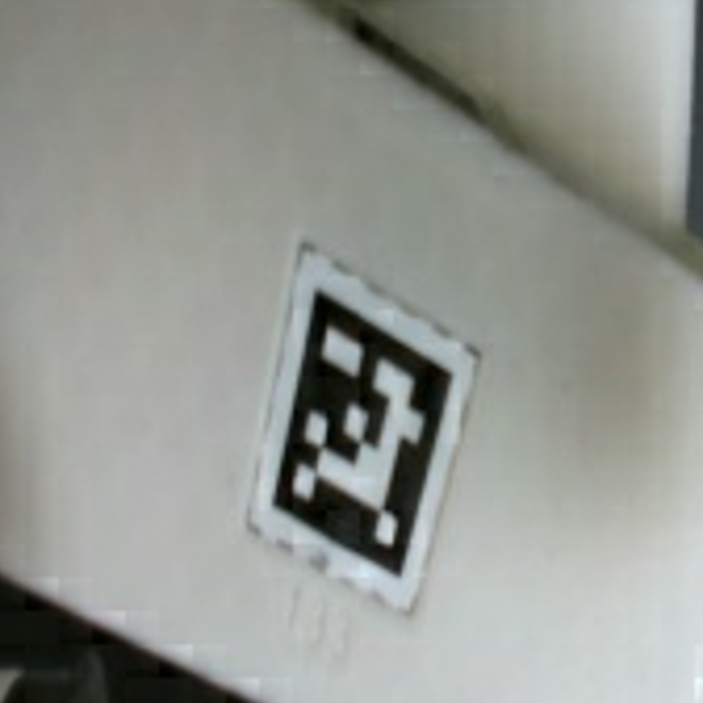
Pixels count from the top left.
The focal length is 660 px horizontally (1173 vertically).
> What depth would a depth sensor at the camera report for the spot at pixel [127, 177]?
A) 8.3 centimeters
B) 5.1 centimeters
C) 3.2 centimeters
D) 13.5 centimeters
A
> From the camera, how far is the spot at pixel [608, 562]?
A) 9.4 centimeters
B) 2.0 centimeters
C) 4.3 centimeters
A
> i need the depth for the spot at pixel [286, 232]
A) 1.9 centimeters
B) 0.9 centimeters
C) 4.0 centimeters
D) 8.4 centimeters
D
> Roughly how far is the spot at pixel [420, 604] from the spot at pixel [127, 177] in the actual scene?
A) 10.7 centimeters
B) 5.1 centimeters
B
> depth from camera for the spot at pixel [550, 458]
A) 4.7 centimeters
B) 9.0 centimeters
C) 33.4 centimeters
D) 17.4 centimeters
B
> depth from camera for the spot at pixel [420, 604]
A) 6.6 centimeters
B) 4.7 centimeters
C) 9.5 centimeters
D) 3.3 centimeters
C
